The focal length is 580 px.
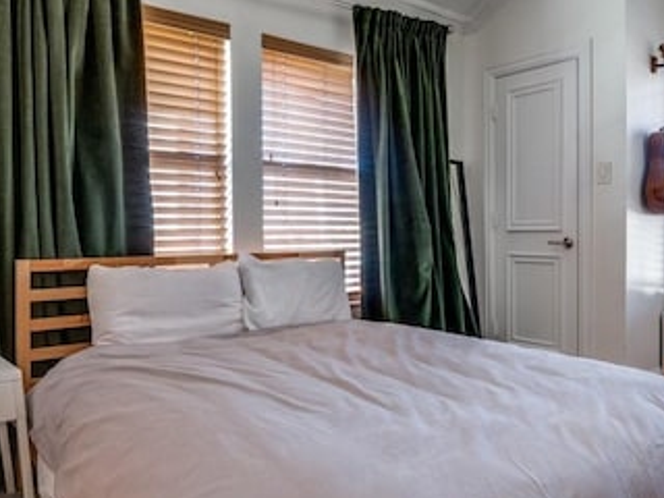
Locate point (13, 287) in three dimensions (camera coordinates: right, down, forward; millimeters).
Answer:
(-1208, 145, 2343)

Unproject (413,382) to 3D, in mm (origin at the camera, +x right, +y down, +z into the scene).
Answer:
(237, 377, 1628)

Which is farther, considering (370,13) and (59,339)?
(370,13)

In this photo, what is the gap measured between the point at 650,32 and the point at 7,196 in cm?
348

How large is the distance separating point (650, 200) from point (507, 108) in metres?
1.12

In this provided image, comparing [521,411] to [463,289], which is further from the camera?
[463,289]

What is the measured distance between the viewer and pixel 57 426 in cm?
173

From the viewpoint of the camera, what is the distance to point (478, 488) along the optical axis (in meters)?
0.94

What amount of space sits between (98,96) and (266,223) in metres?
1.04

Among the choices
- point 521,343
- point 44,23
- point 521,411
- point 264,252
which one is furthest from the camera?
point 521,343

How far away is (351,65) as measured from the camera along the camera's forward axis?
3482 mm

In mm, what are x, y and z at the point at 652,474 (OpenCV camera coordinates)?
(633, 443, 1095)

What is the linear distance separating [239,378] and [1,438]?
102 cm

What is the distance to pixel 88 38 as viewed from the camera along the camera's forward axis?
2548 mm

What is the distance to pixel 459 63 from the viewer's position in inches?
158

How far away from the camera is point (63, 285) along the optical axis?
244 centimetres

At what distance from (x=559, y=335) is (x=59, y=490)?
9.53ft

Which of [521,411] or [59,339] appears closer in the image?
[521,411]

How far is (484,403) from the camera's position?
138 centimetres

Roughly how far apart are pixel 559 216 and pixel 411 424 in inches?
106

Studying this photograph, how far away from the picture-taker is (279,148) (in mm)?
3224

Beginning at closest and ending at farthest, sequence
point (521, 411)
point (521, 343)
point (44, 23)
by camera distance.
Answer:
point (521, 411), point (44, 23), point (521, 343)

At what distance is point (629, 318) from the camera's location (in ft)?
10.5
